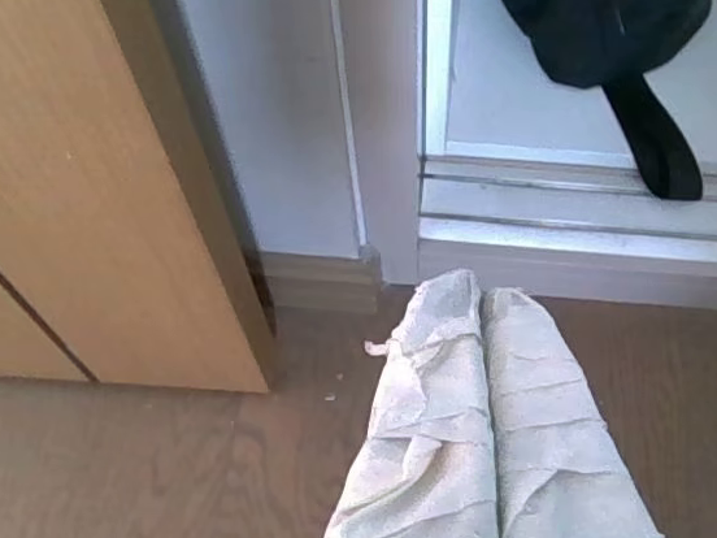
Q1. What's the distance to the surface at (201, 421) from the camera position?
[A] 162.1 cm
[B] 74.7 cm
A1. B

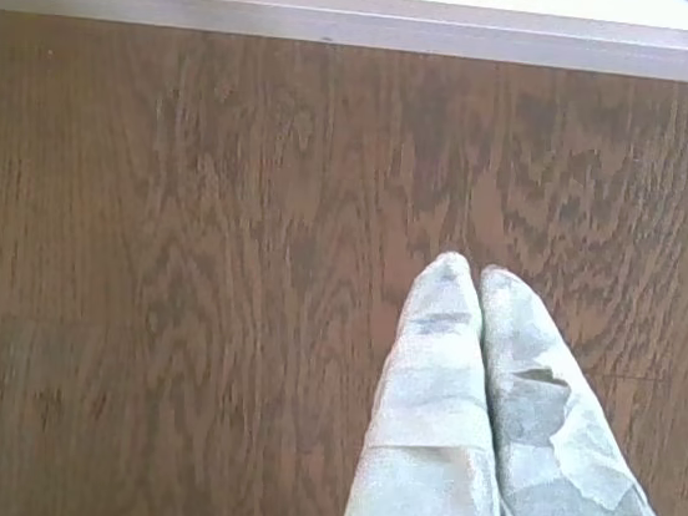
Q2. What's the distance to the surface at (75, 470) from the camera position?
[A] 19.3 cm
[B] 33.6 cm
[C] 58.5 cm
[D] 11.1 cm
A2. C

